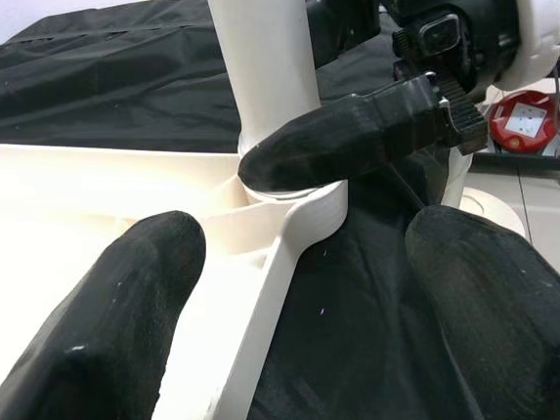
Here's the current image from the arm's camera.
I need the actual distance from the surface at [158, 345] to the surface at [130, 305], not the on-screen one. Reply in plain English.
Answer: My estimate is 0.013 m.
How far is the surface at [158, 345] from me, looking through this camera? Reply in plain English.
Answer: 0.071 m, roughly.
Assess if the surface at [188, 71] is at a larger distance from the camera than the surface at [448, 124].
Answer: yes
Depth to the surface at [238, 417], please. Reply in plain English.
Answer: 0.138 m or so.
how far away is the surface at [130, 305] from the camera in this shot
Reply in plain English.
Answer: 0.063 m, roughly.
